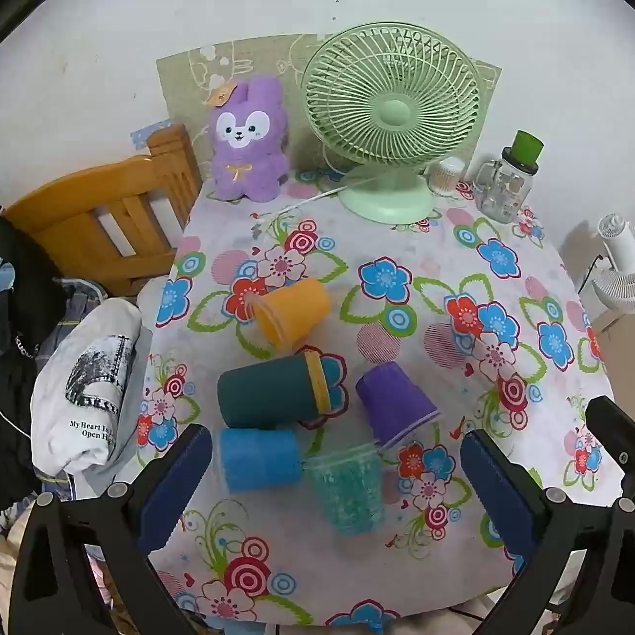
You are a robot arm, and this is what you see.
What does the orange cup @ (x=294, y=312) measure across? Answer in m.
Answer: 0.067 meters or so.
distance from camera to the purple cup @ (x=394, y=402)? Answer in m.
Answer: Its depth is about 0.278 meters.
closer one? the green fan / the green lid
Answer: Looks like the green fan.
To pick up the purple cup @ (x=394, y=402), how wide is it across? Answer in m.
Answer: My estimate is 0.056 meters.
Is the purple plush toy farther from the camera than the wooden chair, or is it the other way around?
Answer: The wooden chair, I'd say.
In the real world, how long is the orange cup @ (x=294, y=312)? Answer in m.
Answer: Estimated 0.094 meters.
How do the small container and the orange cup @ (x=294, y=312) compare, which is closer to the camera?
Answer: Looks like the orange cup.
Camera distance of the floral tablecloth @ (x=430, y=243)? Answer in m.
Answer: Close to 0.456 meters.
